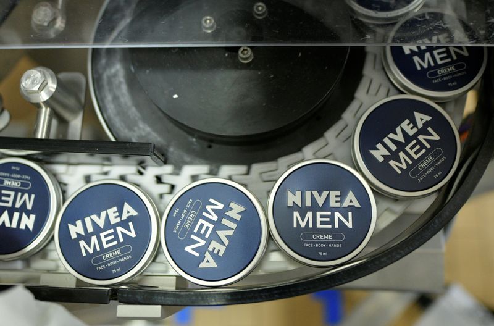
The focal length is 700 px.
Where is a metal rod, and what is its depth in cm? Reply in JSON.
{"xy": [43, 123], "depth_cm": 53.2}
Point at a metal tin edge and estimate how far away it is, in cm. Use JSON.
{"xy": [299, 256], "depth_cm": 48.1}
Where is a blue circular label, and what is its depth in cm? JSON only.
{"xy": [322, 212], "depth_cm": 48.8}
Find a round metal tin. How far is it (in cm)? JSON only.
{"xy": [406, 147], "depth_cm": 50.1}
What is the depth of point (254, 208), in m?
0.492
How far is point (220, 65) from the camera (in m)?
0.536
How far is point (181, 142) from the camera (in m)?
0.539
